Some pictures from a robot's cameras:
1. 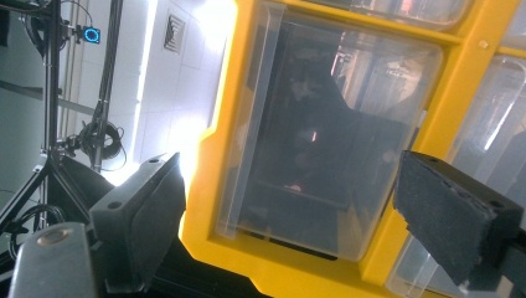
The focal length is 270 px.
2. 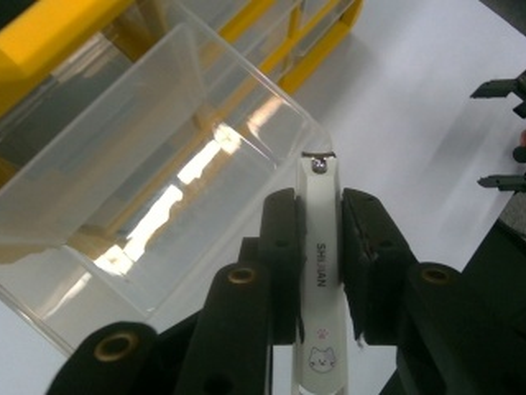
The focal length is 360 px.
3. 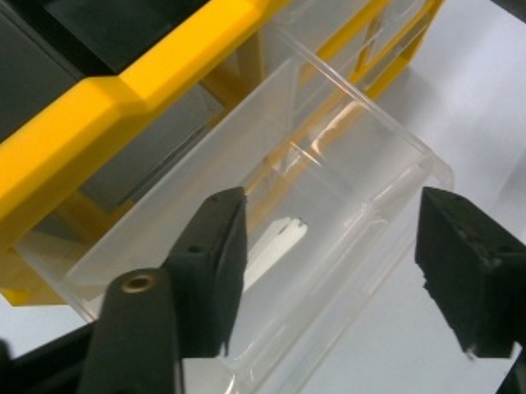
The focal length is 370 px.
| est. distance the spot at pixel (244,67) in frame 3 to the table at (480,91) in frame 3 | 0.39 m |
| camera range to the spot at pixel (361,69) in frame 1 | 0.12 m |
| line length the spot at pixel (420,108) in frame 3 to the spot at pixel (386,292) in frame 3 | 0.23 m |
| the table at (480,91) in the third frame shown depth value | 0.45 m |
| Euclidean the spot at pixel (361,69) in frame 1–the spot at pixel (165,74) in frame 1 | 3.81 m |
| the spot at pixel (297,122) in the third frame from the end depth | 0.13 m |
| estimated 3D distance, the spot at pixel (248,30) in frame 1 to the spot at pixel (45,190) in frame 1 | 1.74 m |
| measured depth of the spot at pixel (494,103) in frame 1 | 0.11 m |
